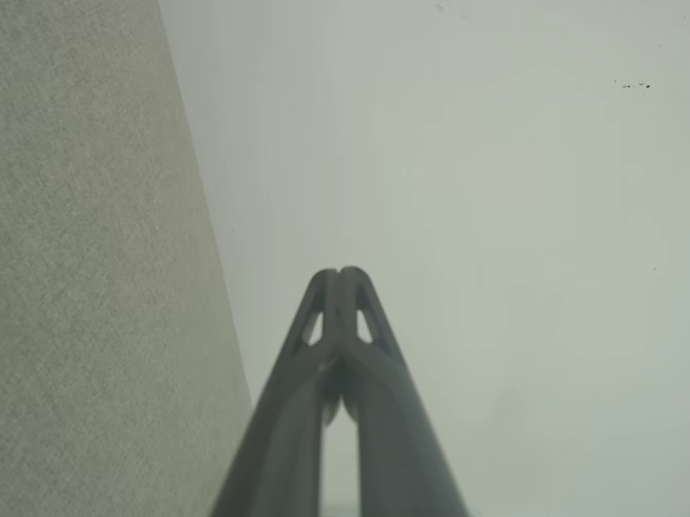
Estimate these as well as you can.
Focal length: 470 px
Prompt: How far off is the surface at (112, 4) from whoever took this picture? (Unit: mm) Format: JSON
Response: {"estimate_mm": 251}

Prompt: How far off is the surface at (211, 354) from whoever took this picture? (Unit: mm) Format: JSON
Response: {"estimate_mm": 404}

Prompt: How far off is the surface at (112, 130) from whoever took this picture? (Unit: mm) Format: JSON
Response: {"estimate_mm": 252}

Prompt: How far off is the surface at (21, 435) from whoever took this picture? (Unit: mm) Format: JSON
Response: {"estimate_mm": 191}

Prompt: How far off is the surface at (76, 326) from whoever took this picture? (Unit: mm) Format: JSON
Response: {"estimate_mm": 223}

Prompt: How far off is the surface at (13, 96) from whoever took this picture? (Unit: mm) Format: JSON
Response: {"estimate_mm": 182}

